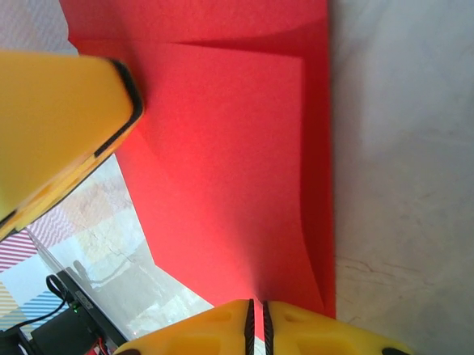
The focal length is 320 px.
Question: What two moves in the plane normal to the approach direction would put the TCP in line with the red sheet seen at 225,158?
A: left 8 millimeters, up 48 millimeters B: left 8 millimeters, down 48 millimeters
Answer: A

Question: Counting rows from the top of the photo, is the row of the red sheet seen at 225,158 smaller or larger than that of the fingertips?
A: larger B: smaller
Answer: B

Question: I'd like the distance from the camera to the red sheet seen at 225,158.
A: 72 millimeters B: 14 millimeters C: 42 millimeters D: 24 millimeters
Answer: A

